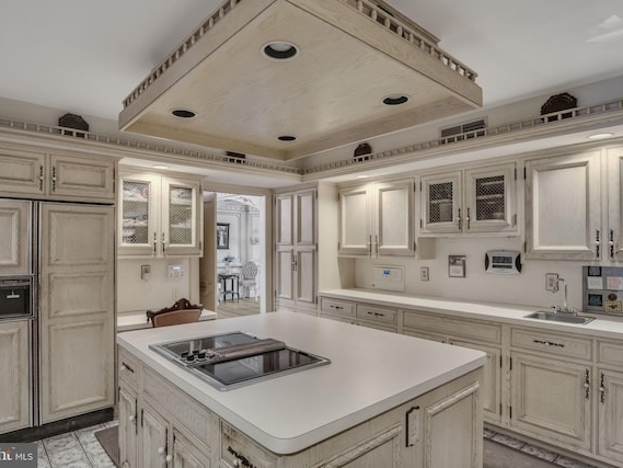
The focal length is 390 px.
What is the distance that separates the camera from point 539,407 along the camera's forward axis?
2706 millimetres

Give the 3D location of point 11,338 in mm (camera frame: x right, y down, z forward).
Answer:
(-2121, 736, 2745)

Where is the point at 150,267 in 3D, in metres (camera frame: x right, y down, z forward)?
(-1.62, 0.34, 3.90)

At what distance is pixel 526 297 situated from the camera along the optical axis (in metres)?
3.26

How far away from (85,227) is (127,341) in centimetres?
137

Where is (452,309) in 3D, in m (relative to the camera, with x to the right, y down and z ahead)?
(1.14, 0.61, 3.12)

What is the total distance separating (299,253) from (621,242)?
300cm

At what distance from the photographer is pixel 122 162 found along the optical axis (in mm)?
3380

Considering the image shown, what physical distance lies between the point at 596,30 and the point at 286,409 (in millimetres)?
2295

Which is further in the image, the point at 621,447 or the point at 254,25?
the point at 621,447

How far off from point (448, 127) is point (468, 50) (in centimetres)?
124

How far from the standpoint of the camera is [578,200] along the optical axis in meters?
2.79

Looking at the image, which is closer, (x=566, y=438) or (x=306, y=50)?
(x=306, y=50)

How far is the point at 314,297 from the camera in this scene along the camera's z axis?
4387 millimetres

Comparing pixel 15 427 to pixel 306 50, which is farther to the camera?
pixel 15 427

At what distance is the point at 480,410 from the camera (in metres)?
1.84

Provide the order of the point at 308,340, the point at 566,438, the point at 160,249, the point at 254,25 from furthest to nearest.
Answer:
the point at 160,249 → the point at 566,438 → the point at 308,340 → the point at 254,25

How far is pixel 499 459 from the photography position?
2.60 meters

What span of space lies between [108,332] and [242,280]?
697cm

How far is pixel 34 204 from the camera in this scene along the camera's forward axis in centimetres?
282

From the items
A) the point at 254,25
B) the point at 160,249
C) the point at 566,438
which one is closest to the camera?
the point at 254,25

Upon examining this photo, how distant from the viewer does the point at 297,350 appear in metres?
1.89

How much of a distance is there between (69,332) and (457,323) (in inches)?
119
